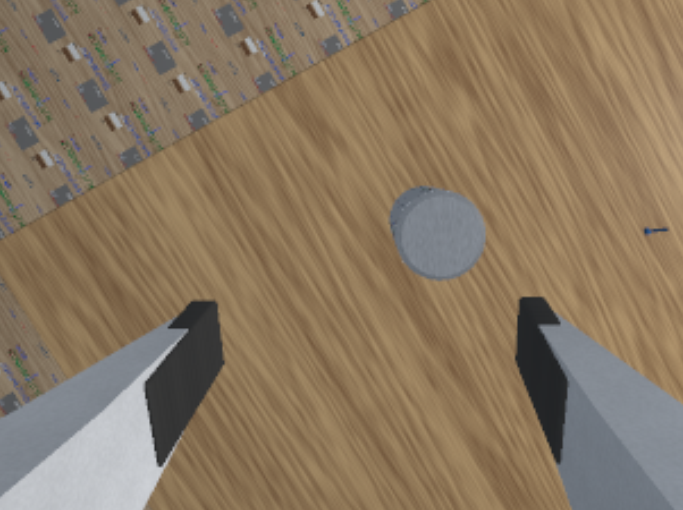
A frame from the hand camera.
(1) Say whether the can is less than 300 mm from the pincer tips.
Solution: yes
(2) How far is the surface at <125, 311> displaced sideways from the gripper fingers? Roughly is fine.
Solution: 252 mm to the left
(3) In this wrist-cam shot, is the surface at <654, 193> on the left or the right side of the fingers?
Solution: right
